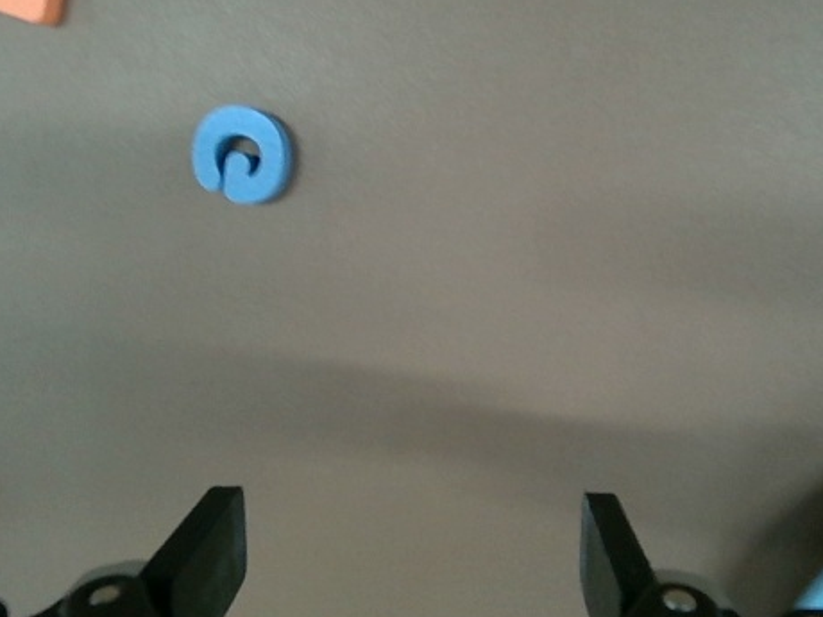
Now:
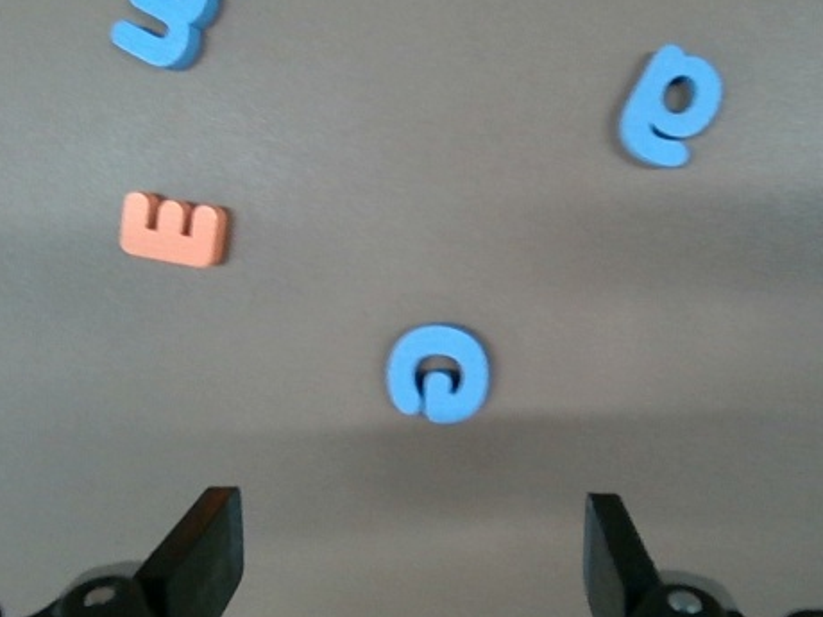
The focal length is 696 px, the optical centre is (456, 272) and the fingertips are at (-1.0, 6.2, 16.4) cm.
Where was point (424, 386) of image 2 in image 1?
[225, 165]
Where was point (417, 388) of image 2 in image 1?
[218, 166]
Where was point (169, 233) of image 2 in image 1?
out of view
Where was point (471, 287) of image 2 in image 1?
[281, 74]
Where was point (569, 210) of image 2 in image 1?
[380, 8]
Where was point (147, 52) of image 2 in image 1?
out of view
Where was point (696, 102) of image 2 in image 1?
out of view
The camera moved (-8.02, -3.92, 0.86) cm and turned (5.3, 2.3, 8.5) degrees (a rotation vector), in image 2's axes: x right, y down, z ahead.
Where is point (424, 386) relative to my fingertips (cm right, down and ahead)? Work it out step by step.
Match in image 1: (225, 165)
Lens distortion: small
With the camera's turn undone = (225, 165) rotated by (-5.3, -2.3, -8.5) degrees = (187, 266)
Parallax in x = 187 - 424 = -237 px
Pixels from centre = 187 - 456 = -269 px
Depth = (focal length * move right - pixels from centre * move ahead) / parallax = (696 * (-8.02) - (-269) * 0.86) / (-237) = (-5581.92 - (-231.34)) / (-237) = -5350.58 / (-237) = 22.6 cm
Right of the camera = (x - centre x) * depth / focal length = (424 - 456) * 22.6 / 696 = -1.0 cm
Down from the camera = (y - centre y) * depth / focal length = (386 - 272) * 22.6 / 696 = 3.7 cm
From the fingertips = (right, down, depth) - fingertips = (-1.0, 3.7, 22.6) - (-1.0, 6.2, 16.4) = (0.0, -2.5, 6.2) cm
Between the fingers? no
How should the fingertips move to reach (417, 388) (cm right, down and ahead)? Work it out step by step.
Match in image 1: (218, 166)
Lens distortion: small
With the camera's turn undone = (218, 166) rotated by (-5.3, -2.3, -8.5) degrees = (180, 268)
Parallax in x = 180 - 417 = -237 px
Pixels from centre = 180 - 456 = -276 px
Depth = (focal length * move right - pixels from centre * move ahead) / parallax = (696 * (-8.02) - (-276) * 0.86) / (-237) = (-5581.92 - (-237.36)) / (-237) = -5344.56 / (-237) = 22.6 cm
Right of the camera = (x - centre x) * depth / focal length = (417 - 456) * 22.6 / 696 = -1.3 cm
Down from the camera = (y - centre y) * depth / focal length = (388 - 272) * 22.6 / 696 = 3.8 cm
From the fingertips = (right, down, depth) - fingertips = (-1.3, 3.8, 22.6) - (-1.0, 6.2, 16.4) = (-0.3, -2.4, 6.2) cm
Between the fingers? no
